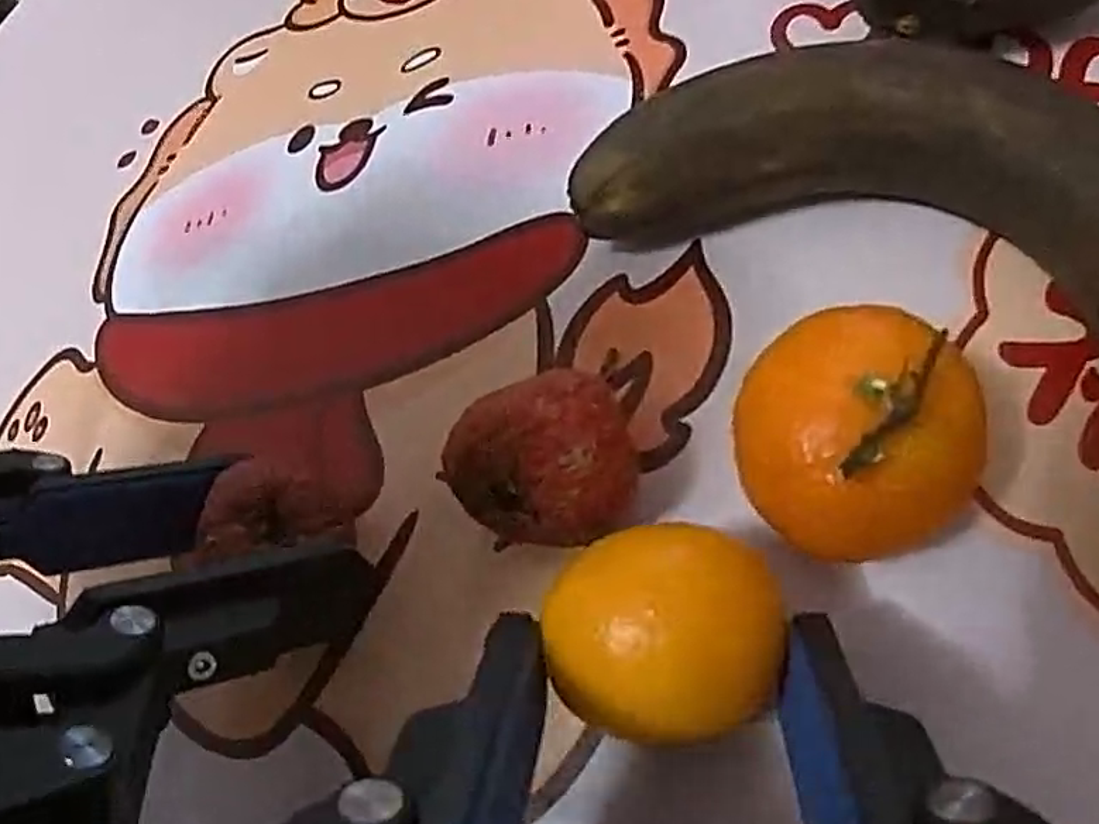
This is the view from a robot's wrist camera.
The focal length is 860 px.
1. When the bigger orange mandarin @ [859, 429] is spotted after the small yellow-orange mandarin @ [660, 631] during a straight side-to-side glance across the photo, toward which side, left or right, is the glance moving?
Right
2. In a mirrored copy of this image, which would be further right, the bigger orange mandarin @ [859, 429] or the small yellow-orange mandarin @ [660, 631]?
The small yellow-orange mandarin
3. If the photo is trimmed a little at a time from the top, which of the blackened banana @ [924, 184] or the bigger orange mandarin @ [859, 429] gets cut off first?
The blackened banana
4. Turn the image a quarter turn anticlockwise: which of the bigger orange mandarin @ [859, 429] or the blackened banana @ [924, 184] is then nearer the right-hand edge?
The bigger orange mandarin
